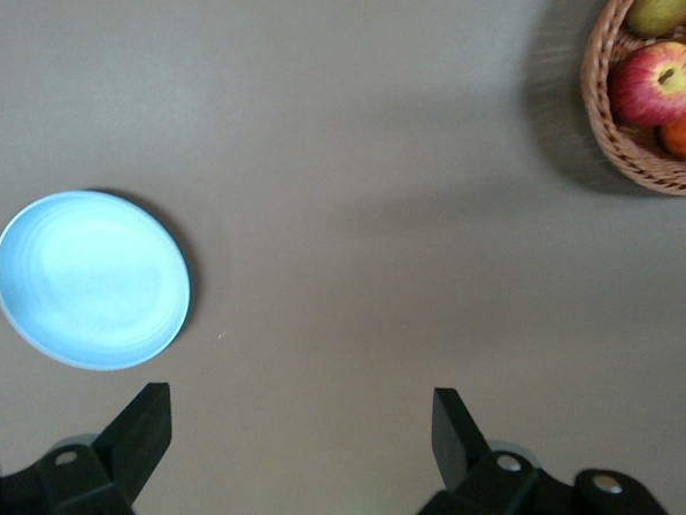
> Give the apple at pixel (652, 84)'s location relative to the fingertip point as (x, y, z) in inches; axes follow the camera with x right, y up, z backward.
(11.4, 7.9, -8.6)
